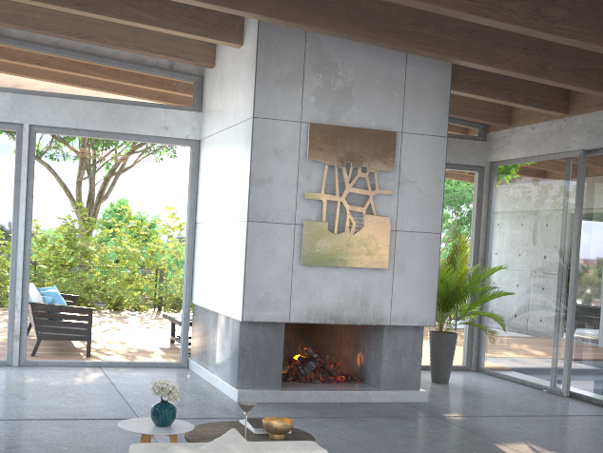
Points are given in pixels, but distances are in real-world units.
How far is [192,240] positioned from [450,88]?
11.1 feet

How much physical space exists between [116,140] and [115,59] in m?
0.90

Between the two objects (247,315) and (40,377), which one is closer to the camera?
(247,315)

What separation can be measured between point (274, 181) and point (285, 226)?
0.44m

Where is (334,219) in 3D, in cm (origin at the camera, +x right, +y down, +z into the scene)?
(31, -7, 817)

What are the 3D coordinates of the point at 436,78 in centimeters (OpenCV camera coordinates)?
(133, -146, 859)

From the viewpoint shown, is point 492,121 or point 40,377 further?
point 492,121

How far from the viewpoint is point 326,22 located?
753 cm

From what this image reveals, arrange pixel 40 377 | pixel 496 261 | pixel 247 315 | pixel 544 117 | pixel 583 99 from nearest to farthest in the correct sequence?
pixel 247 315
pixel 40 377
pixel 583 99
pixel 544 117
pixel 496 261

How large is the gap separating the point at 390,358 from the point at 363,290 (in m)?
0.80

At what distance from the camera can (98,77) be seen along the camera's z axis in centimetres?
954

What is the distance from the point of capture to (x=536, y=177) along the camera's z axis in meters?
10.3

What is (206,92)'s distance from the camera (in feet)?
31.9

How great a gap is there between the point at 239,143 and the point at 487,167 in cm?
419

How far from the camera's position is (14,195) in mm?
9168

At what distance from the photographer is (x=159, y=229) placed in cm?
977

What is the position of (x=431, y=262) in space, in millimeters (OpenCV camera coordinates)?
(1303, 363, 8574)

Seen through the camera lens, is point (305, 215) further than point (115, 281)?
No

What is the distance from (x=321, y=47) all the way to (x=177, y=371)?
394 cm

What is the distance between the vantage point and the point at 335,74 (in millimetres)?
8212

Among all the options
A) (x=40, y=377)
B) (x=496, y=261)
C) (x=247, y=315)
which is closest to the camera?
(x=247, y=315)

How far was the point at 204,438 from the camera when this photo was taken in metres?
4.46

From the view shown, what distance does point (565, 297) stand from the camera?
9.61 meters
